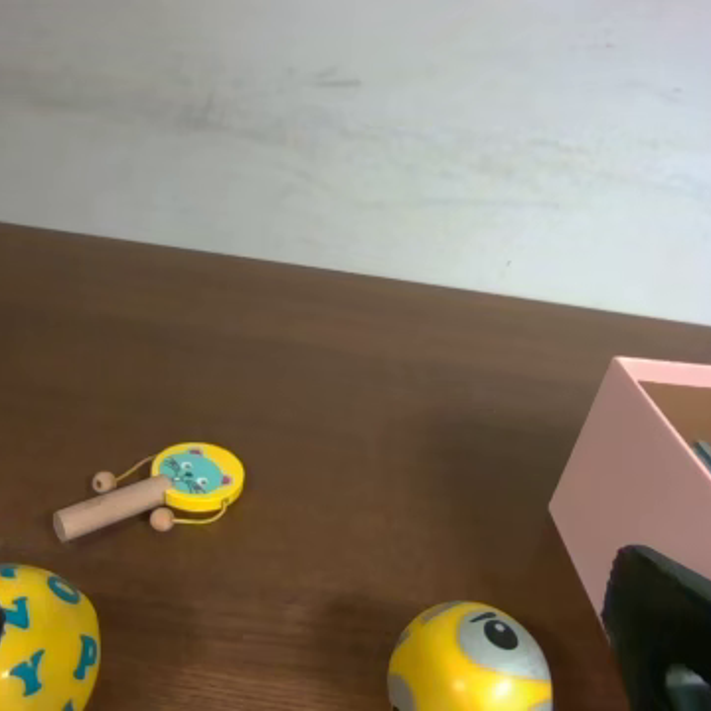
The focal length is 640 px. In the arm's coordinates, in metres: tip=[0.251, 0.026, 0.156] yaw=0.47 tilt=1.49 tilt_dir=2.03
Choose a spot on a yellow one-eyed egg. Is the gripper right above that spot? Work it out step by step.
Yellow one-eyed egg: pixel (467, 662)
Going straight down, the gripper lands: below the image
Offset right in the image: about 0.070 m
Offset up in the image: about 0.069 m
Image right, in the arm's axes = (cos(yaw), sin(yaw)) = (cos(0.47), sin(0.47)) = (0.892, 0.453)
Image up, in the arm's axes = (-sin(yaw), cos(yaw)) = (-0.453, 0.892)
Move = offset right * image right + offset up * image up = 0.070 * (0.892, 0.453) + 0.069 * (-0.453, 0.892) = (0.031, 0.093) m
New position = tip + move = (0.251, 0.026) + (0.031, 0.093) = (0.282, 0.119) m
Length of the move = sqrt(0.031^2 + 0.093^2) = 0.098 m
Lined up (within 0.02 m)? 0.098 >= 0.02, so no
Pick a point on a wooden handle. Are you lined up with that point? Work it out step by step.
Wooden handle: pixel (105, 510)
Going straight down, the gripper lands: below the image
Offset right in the image: about -0.078 m
Offset up in the image: about 0.162 m
Image right, in the arm's axes = (cos(yaw), sin(yaw)) = (cos(0.47), sin(0.47)) = (0.892, 0.453)
Image up, in the arm's axes = (-sin(yaw), cos(yaw)) = (-0.453, 0.892)
Move = offset right * image right + offset up * image up = -0.078 * (0.892, 0.453) + 0.162 * (-0.453, 0.892) = (-0.143, 0.109) m
New position = tip + move = (0.251, 0.026) + (-0.143, 0.109) = (0.108, 0.135) m
Length of the move = sqrt((-0.143)^2 + 0.109^2) = 0.180 m
Lined up (within 0.02 m)? 0.180 >= 0.02, so no
